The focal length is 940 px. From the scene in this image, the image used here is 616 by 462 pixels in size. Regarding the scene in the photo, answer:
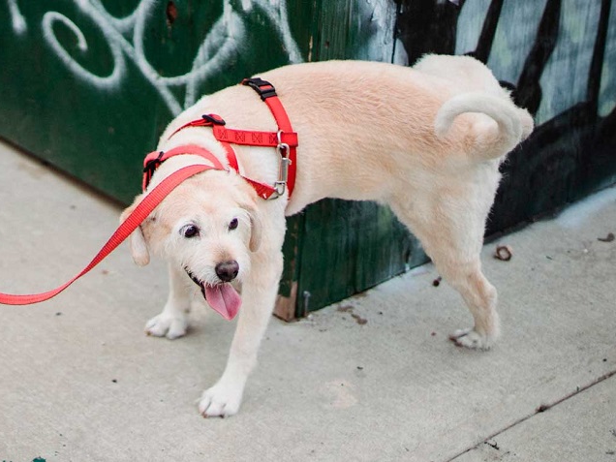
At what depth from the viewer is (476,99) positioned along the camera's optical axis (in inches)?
122

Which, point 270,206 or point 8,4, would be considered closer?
point 270,206

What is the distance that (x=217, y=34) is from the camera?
13.0 feet

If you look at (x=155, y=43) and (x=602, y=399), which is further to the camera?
(x=155, y=43)

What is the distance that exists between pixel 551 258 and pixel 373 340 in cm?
120

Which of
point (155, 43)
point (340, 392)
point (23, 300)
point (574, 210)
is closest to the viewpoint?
point (23, 300)

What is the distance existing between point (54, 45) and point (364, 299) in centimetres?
210

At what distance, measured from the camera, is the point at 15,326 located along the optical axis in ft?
12.7

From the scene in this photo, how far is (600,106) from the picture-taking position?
197 inches

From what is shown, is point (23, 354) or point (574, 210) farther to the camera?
point (574, 210)

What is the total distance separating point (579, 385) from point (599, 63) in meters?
1.93

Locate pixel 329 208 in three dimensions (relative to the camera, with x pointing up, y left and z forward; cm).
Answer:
(9, -9, 399)

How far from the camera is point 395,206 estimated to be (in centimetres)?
365

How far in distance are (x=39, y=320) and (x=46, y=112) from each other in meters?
1.54

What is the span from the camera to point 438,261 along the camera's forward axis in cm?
370

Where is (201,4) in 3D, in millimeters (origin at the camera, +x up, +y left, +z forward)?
(966, 452, 4003)

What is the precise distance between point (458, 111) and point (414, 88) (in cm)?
38

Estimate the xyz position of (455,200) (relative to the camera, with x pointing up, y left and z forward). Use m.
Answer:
(0.11, -0.55, 3.51)

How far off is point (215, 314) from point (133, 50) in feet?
4.39

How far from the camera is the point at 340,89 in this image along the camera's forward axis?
11.2 ft

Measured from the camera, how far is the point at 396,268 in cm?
442

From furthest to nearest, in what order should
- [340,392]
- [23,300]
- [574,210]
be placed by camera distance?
[574,210]
[340,392]
[23,300]

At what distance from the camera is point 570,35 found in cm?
464
